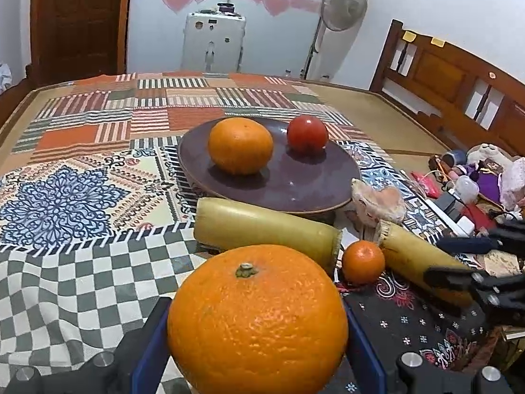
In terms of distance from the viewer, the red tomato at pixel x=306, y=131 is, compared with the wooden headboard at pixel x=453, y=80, closer.
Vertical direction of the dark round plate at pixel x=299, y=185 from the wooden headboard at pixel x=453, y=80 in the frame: down
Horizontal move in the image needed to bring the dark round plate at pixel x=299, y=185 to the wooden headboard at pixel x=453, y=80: right.
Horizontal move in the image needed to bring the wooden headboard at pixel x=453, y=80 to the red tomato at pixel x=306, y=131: left.
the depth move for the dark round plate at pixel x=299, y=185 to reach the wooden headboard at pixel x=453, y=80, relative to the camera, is farther
